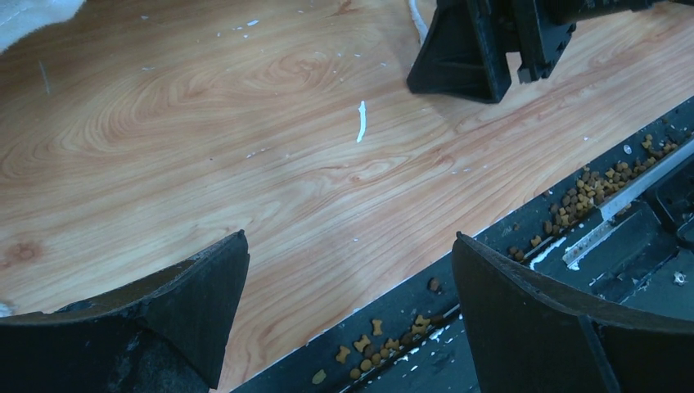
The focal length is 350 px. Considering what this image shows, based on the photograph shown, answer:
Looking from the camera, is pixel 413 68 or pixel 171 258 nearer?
pixel 171 258

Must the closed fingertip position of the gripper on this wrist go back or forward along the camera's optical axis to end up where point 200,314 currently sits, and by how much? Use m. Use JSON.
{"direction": "back", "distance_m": 0.048}

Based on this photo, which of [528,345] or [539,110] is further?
[539,110]

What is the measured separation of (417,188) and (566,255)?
12.7 cm

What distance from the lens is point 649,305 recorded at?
263mm

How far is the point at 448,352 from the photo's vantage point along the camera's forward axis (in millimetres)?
221

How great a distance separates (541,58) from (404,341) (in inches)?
7.32

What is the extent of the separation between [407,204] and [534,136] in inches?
5.26

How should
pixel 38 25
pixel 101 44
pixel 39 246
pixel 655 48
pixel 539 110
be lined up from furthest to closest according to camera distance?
pixel 655 48, pixel 539 110, pixel 101 44, pixel 39 246, pixel 38 25

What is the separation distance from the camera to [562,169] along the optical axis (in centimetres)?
28.7

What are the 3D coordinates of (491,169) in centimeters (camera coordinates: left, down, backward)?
(-10.5, -2.4, -27.0)

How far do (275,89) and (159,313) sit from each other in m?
0.193

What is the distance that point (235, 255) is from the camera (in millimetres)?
132

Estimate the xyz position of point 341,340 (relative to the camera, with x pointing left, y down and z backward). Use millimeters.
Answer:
(8, 90, -225)

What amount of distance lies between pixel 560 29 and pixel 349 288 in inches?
7.41

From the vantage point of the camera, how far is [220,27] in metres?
0.247

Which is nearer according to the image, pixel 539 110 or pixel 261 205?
pixel 261 205

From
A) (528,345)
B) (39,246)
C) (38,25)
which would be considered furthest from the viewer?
(39,246)

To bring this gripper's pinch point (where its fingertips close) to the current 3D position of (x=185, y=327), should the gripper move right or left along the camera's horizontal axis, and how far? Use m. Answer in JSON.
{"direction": "left", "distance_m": 0.043}

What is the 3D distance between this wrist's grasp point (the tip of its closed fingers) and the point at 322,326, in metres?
0.082

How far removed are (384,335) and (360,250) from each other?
0.197 ft

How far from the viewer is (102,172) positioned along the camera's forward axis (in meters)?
0.201

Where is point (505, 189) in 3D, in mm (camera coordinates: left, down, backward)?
(-115, -8, -268)

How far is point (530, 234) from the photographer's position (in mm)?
285

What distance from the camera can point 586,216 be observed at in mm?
284

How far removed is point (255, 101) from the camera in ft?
0.779

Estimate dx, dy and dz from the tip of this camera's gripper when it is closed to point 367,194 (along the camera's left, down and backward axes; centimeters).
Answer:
(-1.1, -2.1, -8.9)
